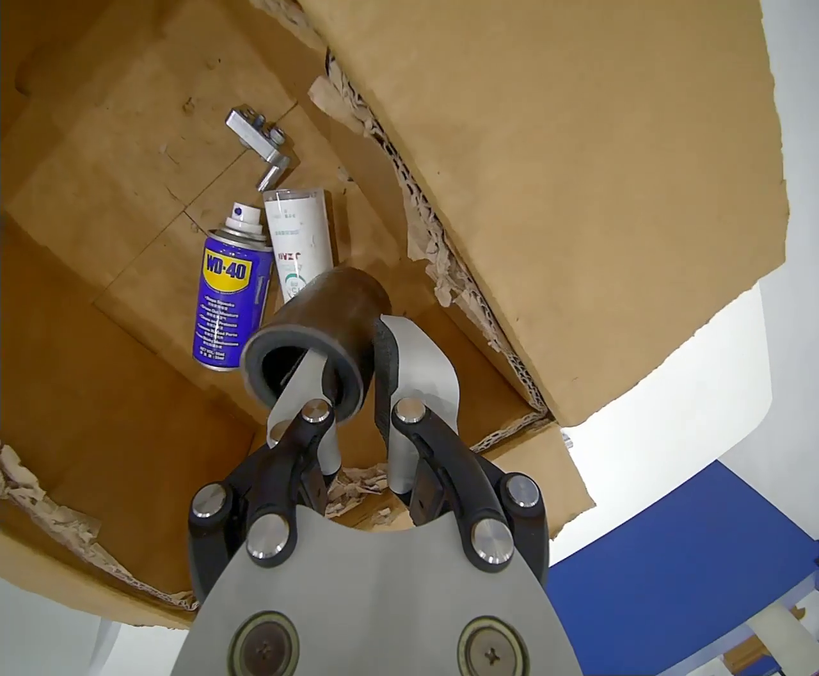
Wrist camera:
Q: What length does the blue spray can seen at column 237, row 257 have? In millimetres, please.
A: About 113 mm.
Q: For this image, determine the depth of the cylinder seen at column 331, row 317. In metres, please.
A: About 0.117 m.
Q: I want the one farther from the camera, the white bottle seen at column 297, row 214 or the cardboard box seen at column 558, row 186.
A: The white bottle.
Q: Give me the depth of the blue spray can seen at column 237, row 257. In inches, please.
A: About 7.6 in.
